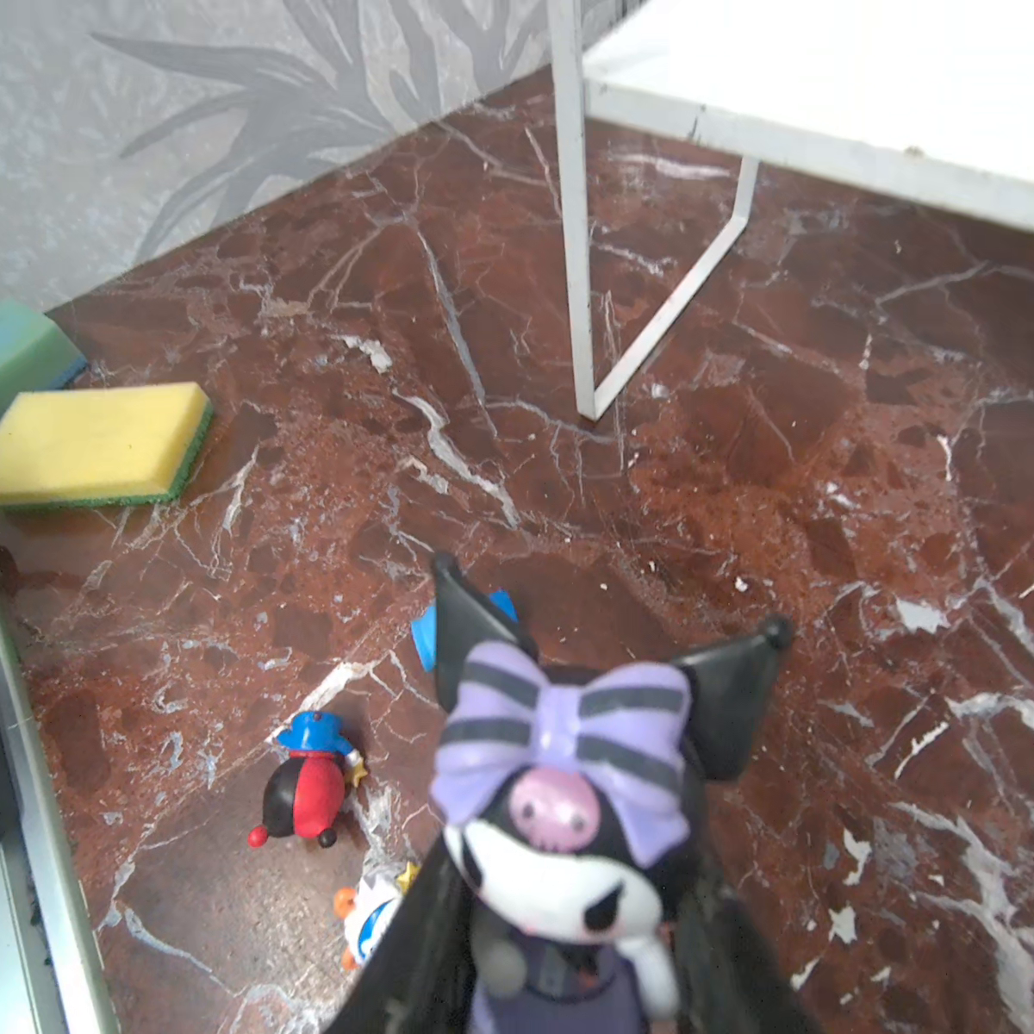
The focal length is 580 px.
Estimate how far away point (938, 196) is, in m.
0.163
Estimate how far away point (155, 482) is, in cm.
31.8
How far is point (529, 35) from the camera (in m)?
0.618
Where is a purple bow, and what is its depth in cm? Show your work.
Position in the image: (606, 730)
Endpoints: (442, 738), (683, 769)
Apparent size = sqrt((683 - 442)**2 + (769 - 738)**2) = 243 px
Physical size ~ 2.9 cm
Distance = focal length * physical size / apparent size = 580 * 2.9 / 243 = 6.9 cm
